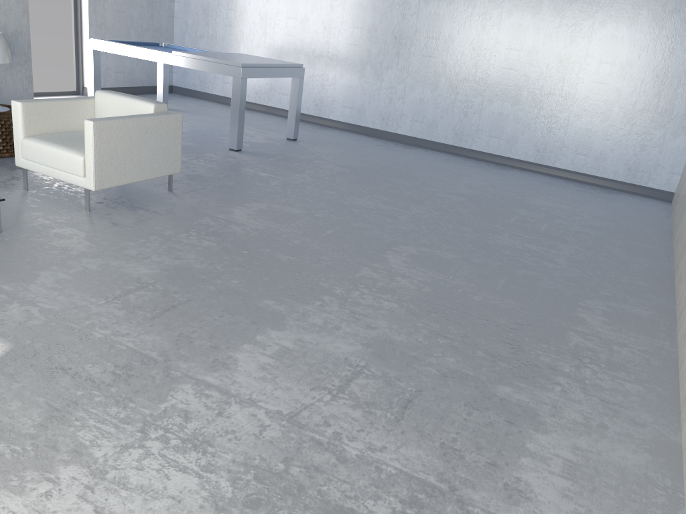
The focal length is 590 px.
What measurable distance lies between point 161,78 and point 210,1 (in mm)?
1687

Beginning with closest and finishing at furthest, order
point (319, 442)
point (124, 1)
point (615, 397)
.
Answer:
point (319, 442) < point (615, 397) < point (124, 1)

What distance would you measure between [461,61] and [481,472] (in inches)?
236

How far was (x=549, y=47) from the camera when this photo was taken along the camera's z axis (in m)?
6.58

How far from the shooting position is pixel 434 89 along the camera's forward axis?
287 inches

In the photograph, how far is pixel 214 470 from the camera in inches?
72.6

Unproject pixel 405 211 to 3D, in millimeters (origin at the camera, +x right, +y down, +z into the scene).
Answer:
(506, -370, 4795)

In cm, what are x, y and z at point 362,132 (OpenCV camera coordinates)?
(26, -166, 789)

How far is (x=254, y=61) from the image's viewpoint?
19.9 feet

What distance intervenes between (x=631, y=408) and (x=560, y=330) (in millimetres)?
662

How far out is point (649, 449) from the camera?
7.35 feet

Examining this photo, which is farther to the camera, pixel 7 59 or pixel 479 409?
pixel 7 59

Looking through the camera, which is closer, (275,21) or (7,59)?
(7,59)

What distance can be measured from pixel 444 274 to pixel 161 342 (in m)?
1.80

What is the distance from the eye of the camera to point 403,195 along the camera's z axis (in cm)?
526

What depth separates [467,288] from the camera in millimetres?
3464

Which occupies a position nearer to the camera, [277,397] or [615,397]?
[277,397]

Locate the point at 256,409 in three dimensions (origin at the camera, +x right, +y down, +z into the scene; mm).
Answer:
(-315, 553, 2156)

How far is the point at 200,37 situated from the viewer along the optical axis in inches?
341

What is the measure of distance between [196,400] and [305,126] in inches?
243

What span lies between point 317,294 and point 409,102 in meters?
4.95

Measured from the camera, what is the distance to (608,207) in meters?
5.84

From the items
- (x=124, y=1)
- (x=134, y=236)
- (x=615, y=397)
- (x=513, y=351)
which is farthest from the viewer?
(x=124, y=1)
